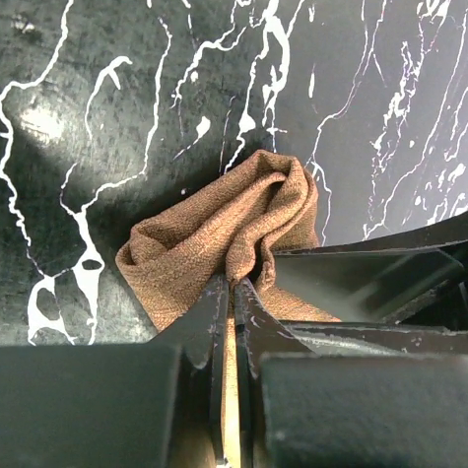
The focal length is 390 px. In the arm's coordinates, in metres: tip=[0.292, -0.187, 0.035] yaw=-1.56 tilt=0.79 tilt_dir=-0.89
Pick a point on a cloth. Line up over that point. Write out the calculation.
Cloth: at (258, 211)
Where the gripper would land: (198, 260)
Gap right in the image ~ 0.017 m
Gap up in the image ~ 0.025 m
Image right, in the arm's axes = (cos(yaw), sin(yaw)) = (cos(-1.56), sin(-1.56)) = (0.011, -1.000)
Image up, in the arm's axes = (-sin(yaw), cos(yaw)) = (1.000, 0.011)
Move = gap right * image right + gap up * image up = 0.017 * (0.011, -1.000) + 0.025 * (1.000, 0.011) = (0.025, -0.017) m
Target = tip + move = (0.292, -0.187) + (0.025, -0.017) = (0.317, -0.204) m
Distance to move = sqrt(0.025**2 + (-0.017)**2) = 0.030 m
Lined up before the move (within 0.02 m)? 0.030 >= 0.02, so no
